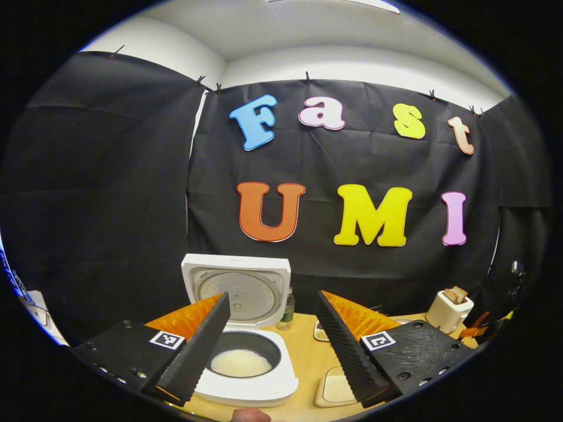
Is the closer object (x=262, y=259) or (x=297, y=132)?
(x=262, y=259)

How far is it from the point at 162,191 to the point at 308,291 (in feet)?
2.681

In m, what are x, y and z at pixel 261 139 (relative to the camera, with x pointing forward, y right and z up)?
(0.824, -0.095, 0.387)

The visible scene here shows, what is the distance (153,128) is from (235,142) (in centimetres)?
41.8

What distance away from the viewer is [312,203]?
0.771m

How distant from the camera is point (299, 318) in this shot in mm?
607

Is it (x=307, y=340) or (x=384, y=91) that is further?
(x=384, y=91)

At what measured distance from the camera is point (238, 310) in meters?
0.369

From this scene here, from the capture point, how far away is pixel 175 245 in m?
0.771

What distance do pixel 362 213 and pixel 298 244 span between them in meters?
0.303

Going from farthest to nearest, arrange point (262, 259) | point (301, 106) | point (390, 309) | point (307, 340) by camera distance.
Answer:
point (301, 106)
point (390, 309)
point (307, 340)
point (262, 259)

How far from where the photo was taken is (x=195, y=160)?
2.836 ft

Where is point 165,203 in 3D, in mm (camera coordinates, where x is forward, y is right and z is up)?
(725, -523, 42)

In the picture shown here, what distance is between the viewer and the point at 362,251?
0.711 m

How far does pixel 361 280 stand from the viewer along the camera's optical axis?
0.699m

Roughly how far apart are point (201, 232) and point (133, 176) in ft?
1.499

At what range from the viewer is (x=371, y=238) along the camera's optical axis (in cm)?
70.1
